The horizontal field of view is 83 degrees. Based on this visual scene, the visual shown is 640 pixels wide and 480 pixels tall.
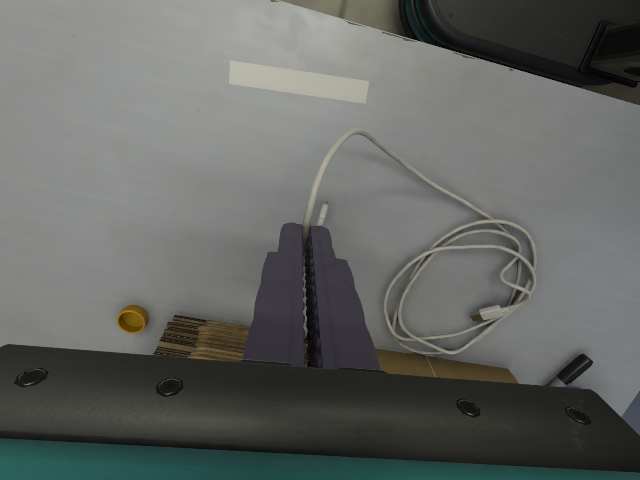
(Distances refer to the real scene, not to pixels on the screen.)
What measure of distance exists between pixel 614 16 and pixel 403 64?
0.739 meters

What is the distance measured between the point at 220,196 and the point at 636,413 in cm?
85.5

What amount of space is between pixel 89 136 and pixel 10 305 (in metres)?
0.225

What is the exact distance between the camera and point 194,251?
395 millimetres

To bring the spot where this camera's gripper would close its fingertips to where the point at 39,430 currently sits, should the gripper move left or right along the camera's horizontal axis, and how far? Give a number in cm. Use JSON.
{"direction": "left", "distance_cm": 3.4}

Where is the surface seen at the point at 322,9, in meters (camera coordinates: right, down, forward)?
(0.007, -0.611, 0.955)

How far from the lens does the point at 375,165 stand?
1.214 feet

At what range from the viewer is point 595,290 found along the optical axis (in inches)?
17.17

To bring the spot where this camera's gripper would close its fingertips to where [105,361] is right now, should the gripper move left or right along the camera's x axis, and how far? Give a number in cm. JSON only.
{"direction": "left", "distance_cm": 3.3}

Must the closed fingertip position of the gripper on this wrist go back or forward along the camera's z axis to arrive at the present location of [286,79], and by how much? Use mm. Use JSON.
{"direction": "forward", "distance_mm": 129}

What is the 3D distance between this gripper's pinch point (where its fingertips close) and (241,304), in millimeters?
241

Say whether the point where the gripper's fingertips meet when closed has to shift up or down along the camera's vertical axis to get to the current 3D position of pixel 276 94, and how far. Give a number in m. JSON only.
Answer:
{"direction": "up", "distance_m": 0.140}

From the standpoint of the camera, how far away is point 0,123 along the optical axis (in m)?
0.340

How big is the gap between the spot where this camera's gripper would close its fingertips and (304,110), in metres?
0.189

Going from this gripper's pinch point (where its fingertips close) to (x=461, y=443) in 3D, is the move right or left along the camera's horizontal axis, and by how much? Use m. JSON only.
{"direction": "right", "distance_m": 0.035}

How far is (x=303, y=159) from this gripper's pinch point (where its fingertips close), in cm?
17.8

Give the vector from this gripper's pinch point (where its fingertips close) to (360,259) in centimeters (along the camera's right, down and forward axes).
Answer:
(5.5, 2.0, 20.0)

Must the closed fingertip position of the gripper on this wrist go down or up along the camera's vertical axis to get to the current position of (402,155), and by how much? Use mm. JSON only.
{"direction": "up", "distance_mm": 88}

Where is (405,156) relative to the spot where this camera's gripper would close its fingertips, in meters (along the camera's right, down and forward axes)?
(0.097, -0.087, 0.160)

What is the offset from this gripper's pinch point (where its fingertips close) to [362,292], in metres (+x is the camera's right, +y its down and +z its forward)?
(0.059, 0.059, 0.215)
